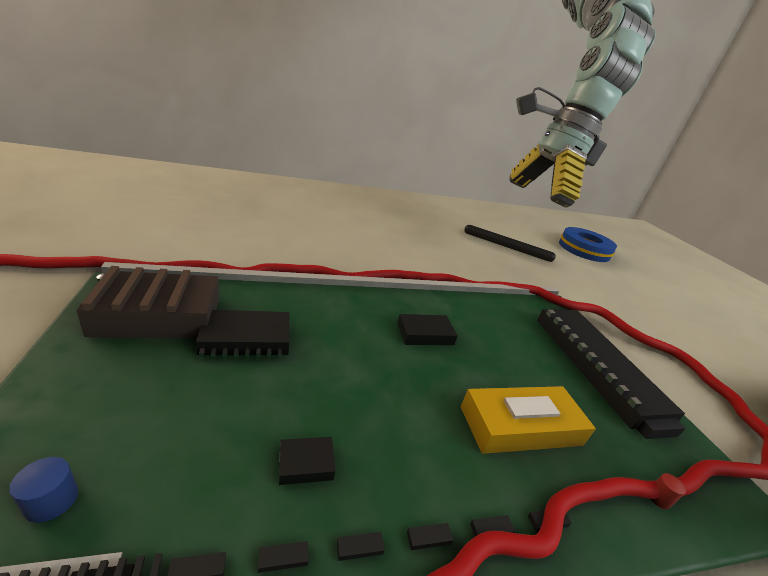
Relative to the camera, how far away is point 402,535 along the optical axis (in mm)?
229

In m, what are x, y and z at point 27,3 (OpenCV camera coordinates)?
(-1.233, -0.984, 1.303)

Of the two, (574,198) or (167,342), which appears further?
(574,198)

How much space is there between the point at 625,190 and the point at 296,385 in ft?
8.270

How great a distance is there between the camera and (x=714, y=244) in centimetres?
190.1

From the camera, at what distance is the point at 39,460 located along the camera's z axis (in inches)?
8.09

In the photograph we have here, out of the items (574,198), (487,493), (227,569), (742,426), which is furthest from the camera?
(574,198)

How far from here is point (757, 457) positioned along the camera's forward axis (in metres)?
0.358

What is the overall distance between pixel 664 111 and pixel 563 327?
2.260 metres

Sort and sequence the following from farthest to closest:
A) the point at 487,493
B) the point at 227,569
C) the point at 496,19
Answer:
1. the point at 496,19
2. the point at 487,493
3. the point at 227,569

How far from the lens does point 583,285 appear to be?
617mm

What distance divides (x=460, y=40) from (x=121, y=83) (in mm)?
1394

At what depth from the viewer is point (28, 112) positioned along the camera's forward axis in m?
1.467

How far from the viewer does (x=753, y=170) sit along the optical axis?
1.757m

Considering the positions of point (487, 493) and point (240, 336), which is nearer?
point (487, 493)

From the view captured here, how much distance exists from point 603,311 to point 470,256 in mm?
212

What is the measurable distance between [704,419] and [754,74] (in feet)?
7.481

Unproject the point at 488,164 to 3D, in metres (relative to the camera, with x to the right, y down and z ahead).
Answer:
(0.545, -0.645, 1.966)

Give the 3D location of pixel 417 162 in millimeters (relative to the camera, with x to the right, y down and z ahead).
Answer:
(168, -628, 1885)

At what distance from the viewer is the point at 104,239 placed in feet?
1.532

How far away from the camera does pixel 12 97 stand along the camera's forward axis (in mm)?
1433

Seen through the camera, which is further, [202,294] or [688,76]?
[688,76]

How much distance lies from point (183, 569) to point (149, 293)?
21.6 cm
